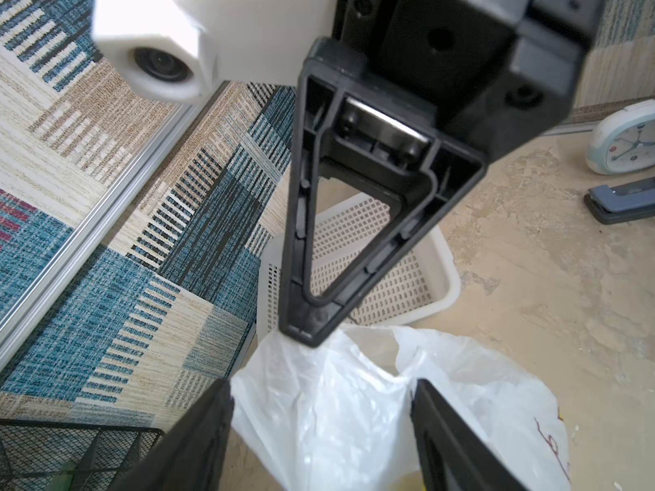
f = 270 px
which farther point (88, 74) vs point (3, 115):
point (88, 74)
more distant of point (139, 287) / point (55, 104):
point (139, 287)
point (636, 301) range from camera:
37.2 cm
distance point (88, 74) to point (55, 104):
6.5 cm
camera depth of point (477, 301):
46.3 cm
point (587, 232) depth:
43.8 cm
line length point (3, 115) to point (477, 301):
71.1 cm
